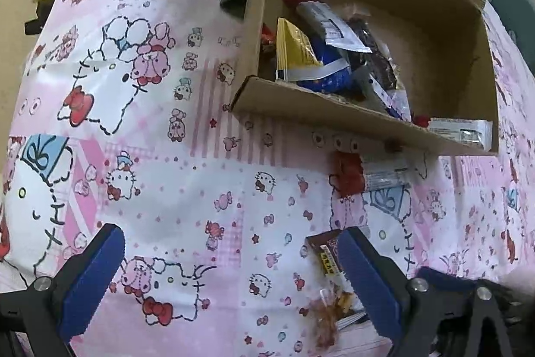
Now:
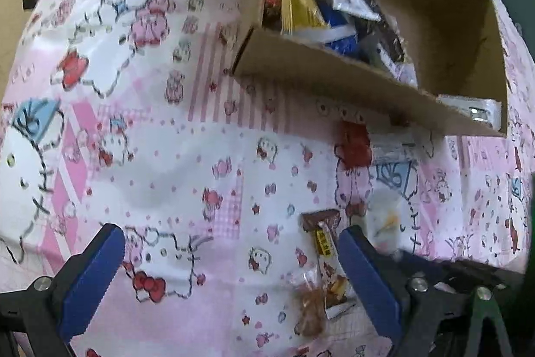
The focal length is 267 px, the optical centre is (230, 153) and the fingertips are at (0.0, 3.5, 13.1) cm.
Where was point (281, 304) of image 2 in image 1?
[280, 325]
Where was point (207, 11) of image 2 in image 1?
[206, 47]
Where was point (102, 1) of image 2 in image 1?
[105, 37]
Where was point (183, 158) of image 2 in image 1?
[187, 192]
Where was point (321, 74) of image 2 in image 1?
[315, 111]
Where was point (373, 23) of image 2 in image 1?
[365, 54]
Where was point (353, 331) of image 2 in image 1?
[350, 348]
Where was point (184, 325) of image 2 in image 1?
[191, 346]
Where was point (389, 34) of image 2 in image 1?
[381, 62]
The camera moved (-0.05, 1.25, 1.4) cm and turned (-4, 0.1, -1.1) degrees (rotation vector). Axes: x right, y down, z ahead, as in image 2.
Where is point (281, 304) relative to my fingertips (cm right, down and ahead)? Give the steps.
Match in image 1: (280, 325)
Lens distortion: too large to triangulate
Estimated depth: about 17.3 cm
Right of the camera: about 3.8 cm
Down from the camera: about 11.3 cm
Offset = (right, down, depth) - fingertips = (3.8, 11.3, 17.3) - (0.0, 3.5, 13.1) = (3.8, 7.8, 4.2) cm
Would closing now pinch that exact spot? no
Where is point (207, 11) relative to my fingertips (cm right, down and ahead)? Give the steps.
Match in image 1: (206, 47)
Lens distortion: too large to triangulate
Estimated depth: about 23.2 cm
Right of the camera: about -2.2 cm
Down from the camera: about -13.7 cm
Offset = (right, down, depth) - fingertips = (-2.2, -13.7, 23.2) - (0.0, 3.5, 13.1) = (-2.2, -17.2, 10.1) cm
Would closing now pinch that exact spot? no
